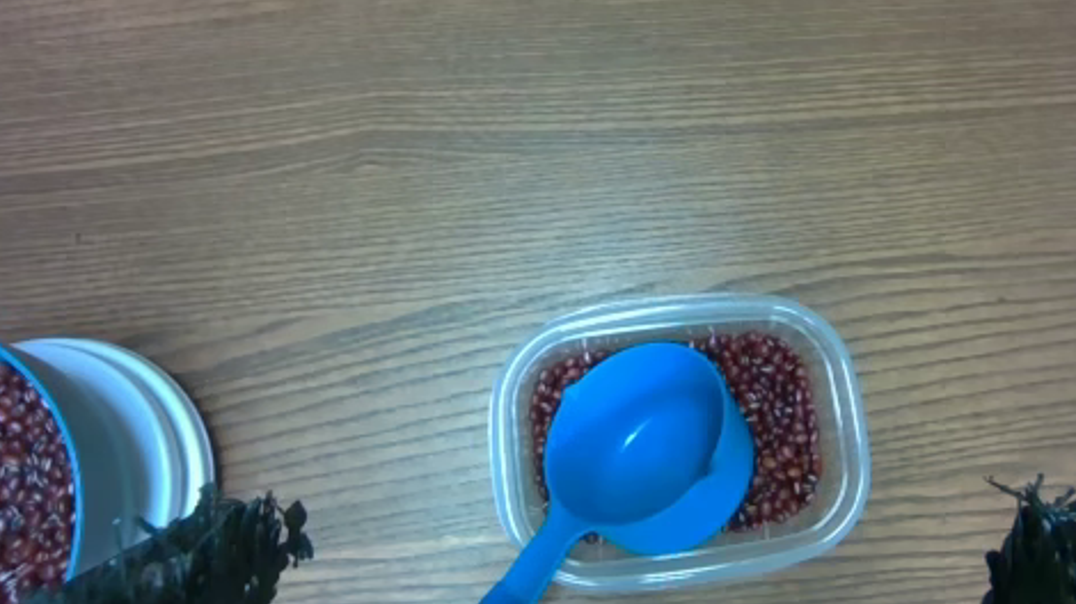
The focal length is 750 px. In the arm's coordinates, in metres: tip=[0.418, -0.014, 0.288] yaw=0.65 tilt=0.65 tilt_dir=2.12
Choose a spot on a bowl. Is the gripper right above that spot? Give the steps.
Bowl: pixel (614, 326)
Going straight down, the gripper lands at: (608, 474)
Offset right in the picture ~ 0.002 m
Offset up in the picture ~ 0.062 m
Picture right, in the arm's axes = (cos(yaw), sin(yaw)) = (cos(0.65), sin(0.65)) = (0.796, 0.605)
Picture up, in the arm's axes = (-sin(yaw), cos(yaw)) = (-0.605, 0.796)
Move = offset right * picture right + offset up * picture up = 0.002 * (0.796, 0.605) + 0.062 * (-0.605, 0.796) = (-0.036, 0.051) m
Target = tip + move = (0.418, -0.014) + (-0.036, 0.051) = (0.382, 0.037) m
Length of the move = sqrt((-0.036)**2 + 0.051**2) = 0.062 m
Lined up (within 0.02 m)? 0.062 >= 0.02, so no
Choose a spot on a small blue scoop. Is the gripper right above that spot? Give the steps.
Small blue scoop: pixel (649, 447)
Going straight down, the gripper lands at: (608, 474)
Offset right in the picture ~ 0.015 m
Offset up in the picture ~ 0.010 m
Picture right, in the arm's axes = (cos(yaw), sin(yaw)) = (cos(0.65), sin(0.65)) = (0.796, 0.605)
Picture up, in the arm's axes = (-sin(yaw), cos(yaw)) = (-0.605, 0.796)
Move = offset right * picture right + offset up * picture up = 0.015 * (0.796, 0.605) + 0.010 * (-0.605, 0.796) = (0.006, 0.017) m
Target = tip + move = (0.418, -0.014) + (0.006, 0.017) = (0.424, 0.003) m
Length of the move = sqrt(0.006**2 + 0.017**2) = 0.018 m
Lined up (within 0.02 m)? 0.018 < 0.02, so yes
